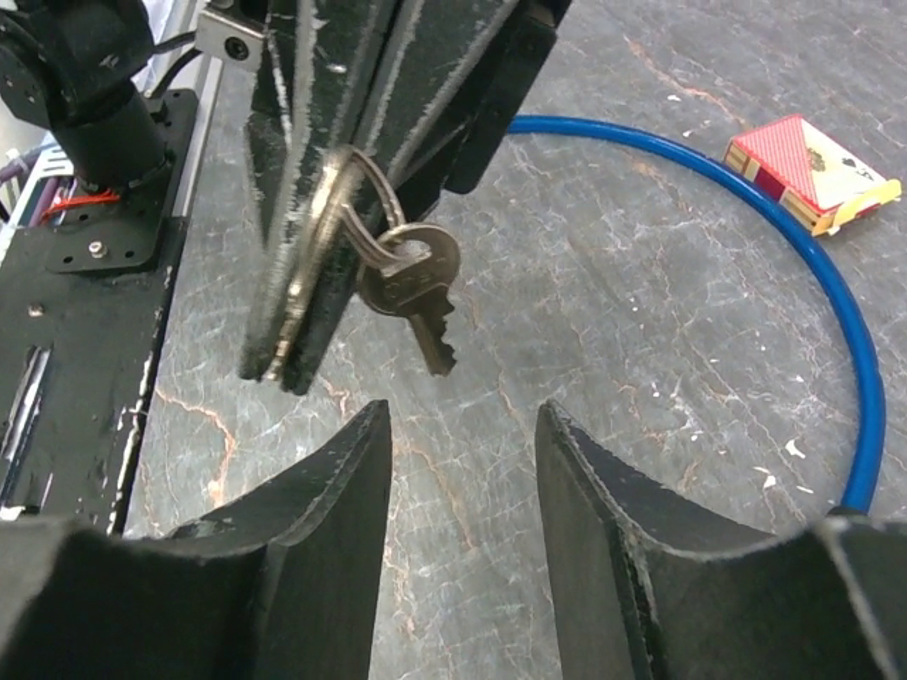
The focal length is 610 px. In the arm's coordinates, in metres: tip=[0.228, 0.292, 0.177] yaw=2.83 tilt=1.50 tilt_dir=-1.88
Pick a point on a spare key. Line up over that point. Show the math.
Spare key: at (418, 276)
Where the gripper would land: (466, 585)
Gap right in the picture ≈ -0.007 m
Gap up in the picture ≈ -0.007 m, ignoring height (the point only appears above the landing spot because of the viewpoint)
Picture right, in the arm's axes = (cos(yaw), sin(yaw)) = (cos(2.83), sin(2.83)) = (-0.952, 0.307)
Picture up, in the arm's axes = (-sin(yaw), cos(yaw)) = (-0.307, -0.952)
Move = gap right × picture right + gap up × picture up = -0.007 × (-0.952, 0.307) + (-0.007) × (-0.307, -0.952) = (0.009, 0.005) m
Goal = tip + move = (0.228, 0.292) + (0.009, 0.005) = (0.237, 0.297) m
Distance to move = √(0.009² + 0.005²) = 0.010 m
Lined up to begin with (within 0.02 m)? 0.010 < 0.02, so yes
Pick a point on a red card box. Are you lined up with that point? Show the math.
Red card box: at (808, 170)
Where the gripper would land: (466, 585)
Gap right in the picture ≈ 0.234 m
Gap up in the picture ≈ 0.266 m
Picture right, in the arm's axes = (cos(yaw), sin(yaw)) = (cos(2.83), sin(2.83)) = (-0.952, 0.307)
Picture up, in the arm's axes = (-sin(yaw), cos(yaw)) = (-0.307, -0.952)
Move = gap right × picture right + gap up × picture up = 0.234 × (-0.952, 0.307) + 0.266 × (-0.307, -0.952) = (-0.304, -0.181) m
Goal = tip + move = (0.228, 0.292) + (-0.304, -0.181) = (-0.076, 0.111) m
Distance to move = √((-0.304)² + (-0.181)²) = 0.354 m
Lined up (within 0.02 m)? 0.354 ≥ 0.02, so no
